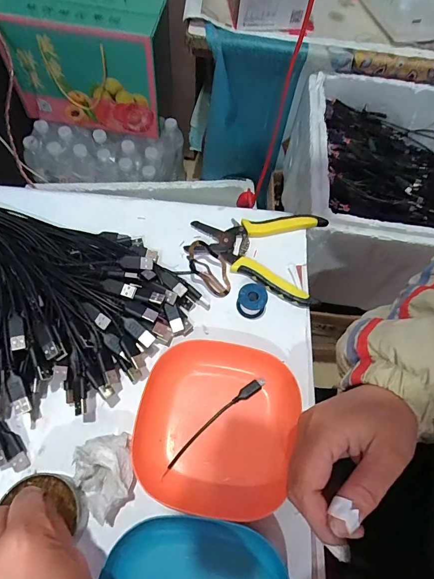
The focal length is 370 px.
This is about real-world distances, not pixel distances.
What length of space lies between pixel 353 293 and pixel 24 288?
0.491 meters

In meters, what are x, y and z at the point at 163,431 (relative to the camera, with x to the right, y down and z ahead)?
(-0.049, 0.129, 0.338)

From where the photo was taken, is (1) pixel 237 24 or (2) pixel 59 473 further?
(1) pixel 237 24

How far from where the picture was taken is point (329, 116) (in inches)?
24.45

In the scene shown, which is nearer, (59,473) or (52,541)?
(52,541)

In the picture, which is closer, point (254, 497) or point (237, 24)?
point (254, 497)

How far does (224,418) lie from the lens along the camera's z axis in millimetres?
346

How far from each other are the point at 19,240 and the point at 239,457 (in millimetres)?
305

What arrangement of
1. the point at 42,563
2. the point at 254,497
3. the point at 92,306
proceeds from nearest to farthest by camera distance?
the point at 42,563, the point at 254,497, the point at 92,306

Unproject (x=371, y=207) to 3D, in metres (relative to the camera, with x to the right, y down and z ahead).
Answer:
(0.219, -0.115, 0.519)

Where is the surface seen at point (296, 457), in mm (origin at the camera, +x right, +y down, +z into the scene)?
(52, 111, 245)

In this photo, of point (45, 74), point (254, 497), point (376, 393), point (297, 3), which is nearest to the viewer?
point (376, 393)

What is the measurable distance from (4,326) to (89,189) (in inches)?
21.67

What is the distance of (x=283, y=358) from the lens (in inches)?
14.97

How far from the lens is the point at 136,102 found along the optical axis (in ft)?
2.636

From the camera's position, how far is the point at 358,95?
24.76 inches

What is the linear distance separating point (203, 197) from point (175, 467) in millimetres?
648

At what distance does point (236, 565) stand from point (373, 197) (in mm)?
469

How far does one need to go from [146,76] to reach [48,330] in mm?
633

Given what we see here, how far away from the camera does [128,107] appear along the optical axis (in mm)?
821

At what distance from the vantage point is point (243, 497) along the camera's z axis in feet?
1.010

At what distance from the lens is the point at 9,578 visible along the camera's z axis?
0.200 meters

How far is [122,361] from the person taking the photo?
0.349m
